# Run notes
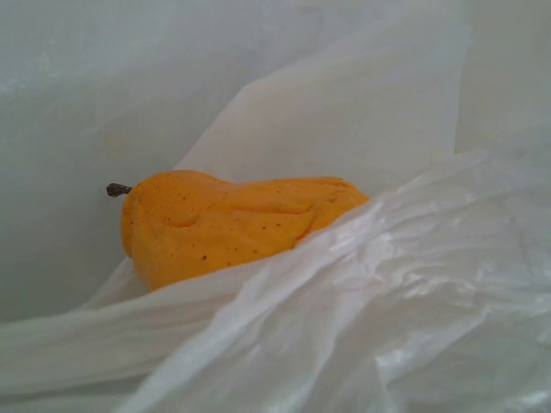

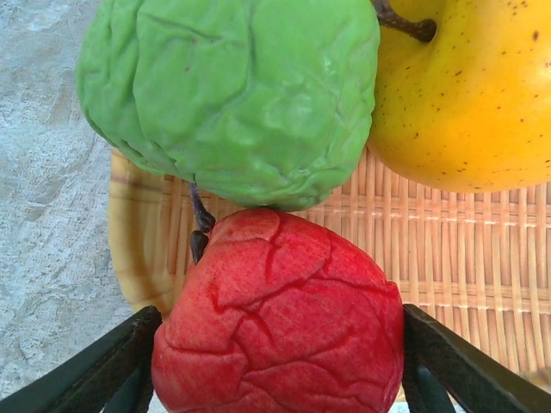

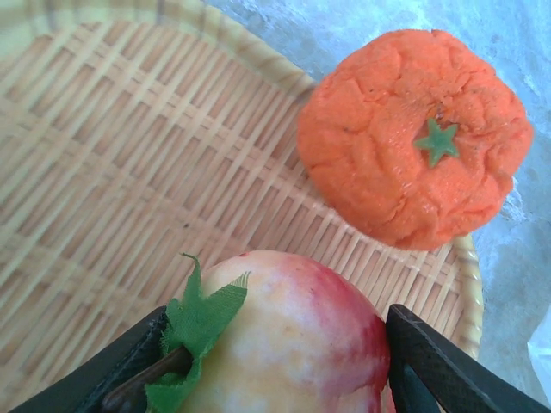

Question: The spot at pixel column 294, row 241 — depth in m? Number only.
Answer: 0.12

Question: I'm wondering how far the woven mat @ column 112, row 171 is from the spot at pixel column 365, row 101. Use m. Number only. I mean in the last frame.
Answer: 0.08

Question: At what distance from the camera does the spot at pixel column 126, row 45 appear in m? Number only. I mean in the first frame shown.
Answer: 0.14

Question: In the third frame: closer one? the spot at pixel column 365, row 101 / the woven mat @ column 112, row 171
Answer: spot at pixel column 365, row 101

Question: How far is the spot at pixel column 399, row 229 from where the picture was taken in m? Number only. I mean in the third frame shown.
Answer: 0.08

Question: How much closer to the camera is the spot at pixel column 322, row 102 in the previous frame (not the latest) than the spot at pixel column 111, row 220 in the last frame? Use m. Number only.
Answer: 0.05

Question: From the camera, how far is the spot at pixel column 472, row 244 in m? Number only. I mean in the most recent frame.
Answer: 0.13

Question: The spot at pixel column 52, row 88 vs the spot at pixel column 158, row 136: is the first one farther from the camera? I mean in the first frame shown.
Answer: no

